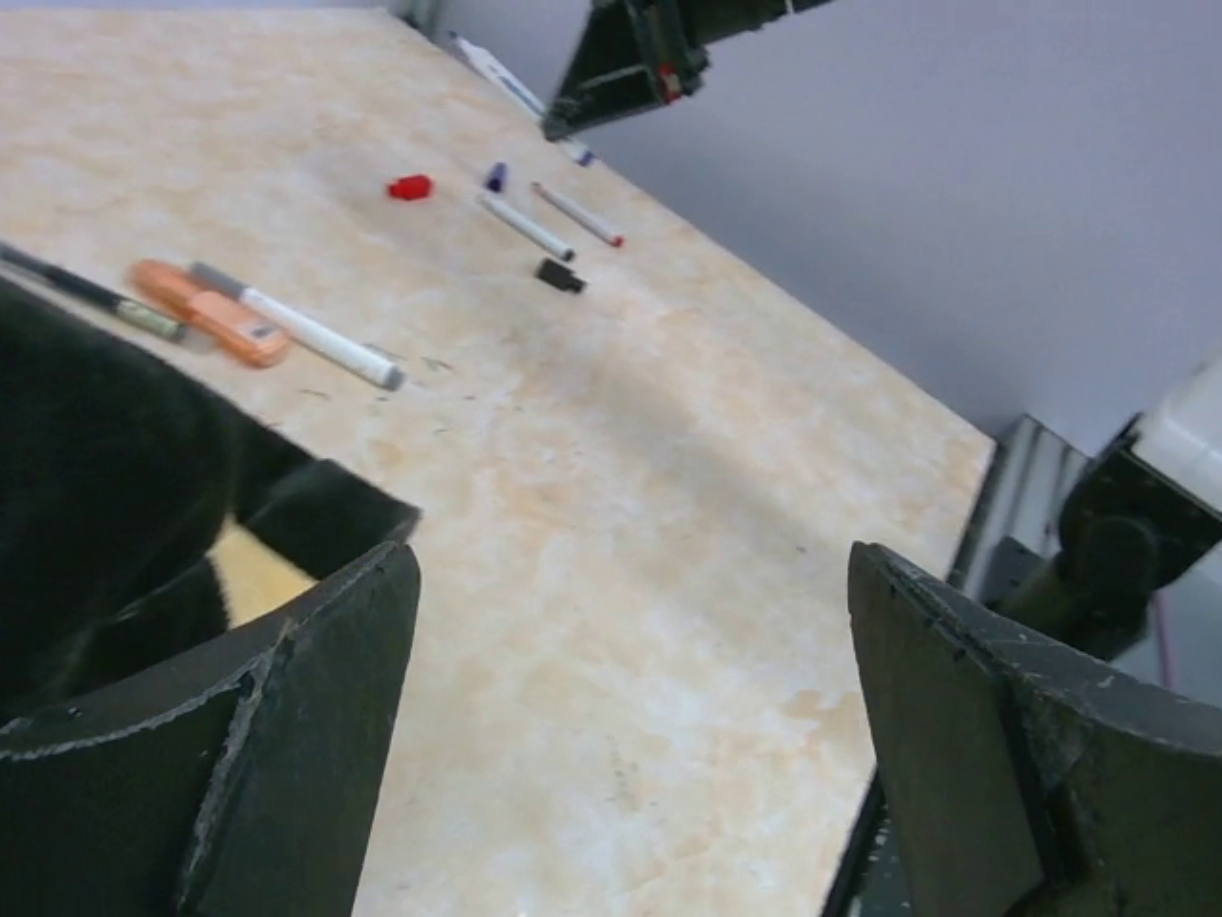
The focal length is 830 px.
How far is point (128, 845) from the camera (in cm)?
6.5
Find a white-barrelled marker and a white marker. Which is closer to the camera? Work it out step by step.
White-barrelled marker: at (489, 201), depth ≈ 61.1 cm
White marker: at (350, 354), depth ≈ 42.7 cm
Comparison: 42.7 < 61.1
Closer to the camera: white marker
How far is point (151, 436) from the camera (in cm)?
22.0
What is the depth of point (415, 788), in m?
0.298
